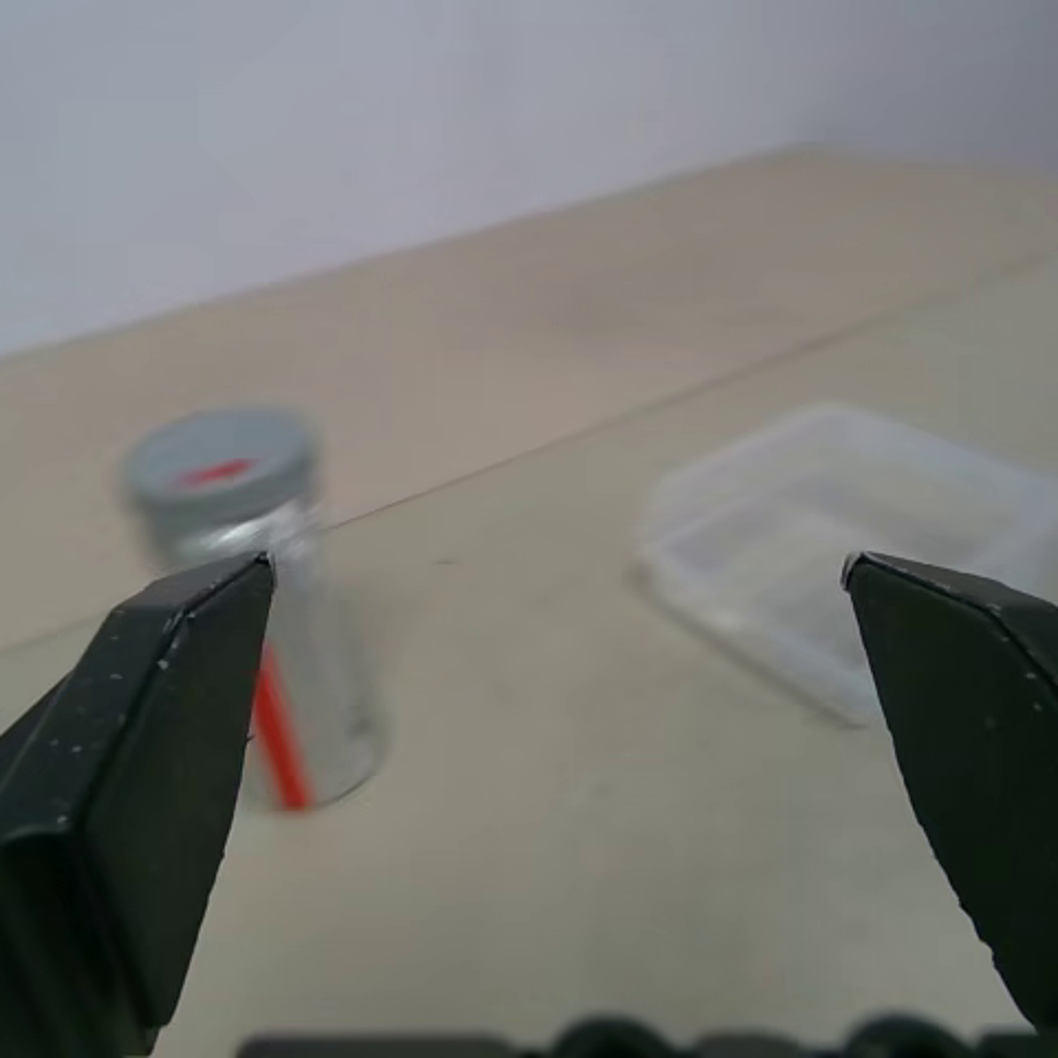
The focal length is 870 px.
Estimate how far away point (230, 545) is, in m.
0.212
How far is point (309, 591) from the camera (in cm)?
23.2
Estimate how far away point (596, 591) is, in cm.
30.4
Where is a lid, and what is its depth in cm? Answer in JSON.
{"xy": [239, 461], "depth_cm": 21.3}
